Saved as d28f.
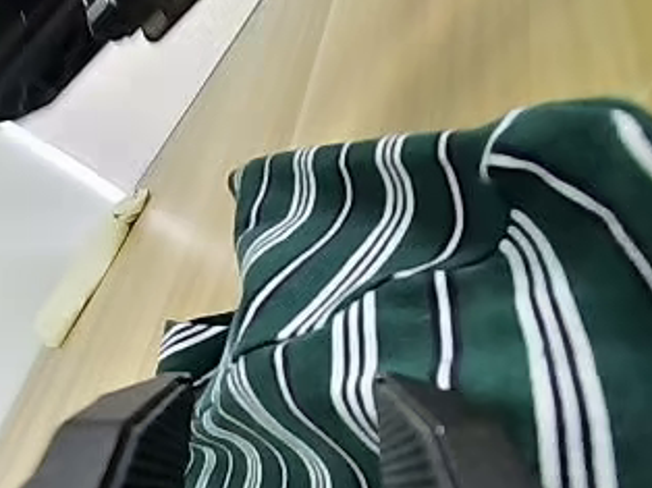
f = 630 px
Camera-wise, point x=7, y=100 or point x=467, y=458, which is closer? Point x=467, y=458
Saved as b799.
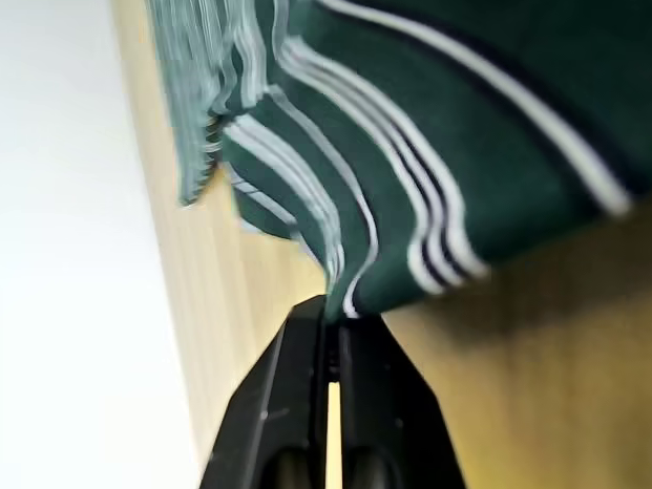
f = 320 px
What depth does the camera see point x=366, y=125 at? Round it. 9 centimeters
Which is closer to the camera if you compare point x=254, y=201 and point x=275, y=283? Point x=254, y=201
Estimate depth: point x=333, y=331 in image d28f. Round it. 17 centimeters
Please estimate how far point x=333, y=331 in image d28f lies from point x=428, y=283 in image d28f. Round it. 3 centimeters
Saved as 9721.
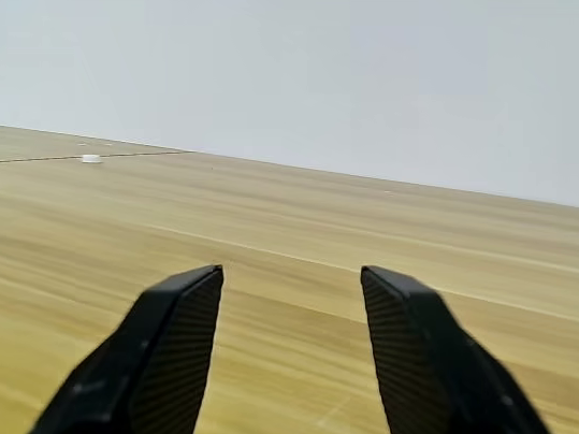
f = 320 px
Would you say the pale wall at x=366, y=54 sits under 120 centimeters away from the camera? Yep
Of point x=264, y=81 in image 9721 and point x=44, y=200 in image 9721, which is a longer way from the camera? Point x=264, y=81 in image 9721
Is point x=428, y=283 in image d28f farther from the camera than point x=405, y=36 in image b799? Yep
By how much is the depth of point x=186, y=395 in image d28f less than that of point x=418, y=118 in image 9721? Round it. 47 centimeters
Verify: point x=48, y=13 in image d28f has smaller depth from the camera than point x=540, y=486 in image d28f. Nope
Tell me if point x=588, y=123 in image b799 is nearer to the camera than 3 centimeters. Nope
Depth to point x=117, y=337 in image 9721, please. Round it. 6 centimeters
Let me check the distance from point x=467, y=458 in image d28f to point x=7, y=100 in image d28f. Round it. 25 centimeters
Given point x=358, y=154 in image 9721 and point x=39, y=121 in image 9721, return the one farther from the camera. Point x=39, y=121 in image 9721
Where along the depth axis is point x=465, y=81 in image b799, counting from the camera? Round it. 6 centimeters
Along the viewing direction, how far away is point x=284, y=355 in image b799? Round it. 6 centimeters
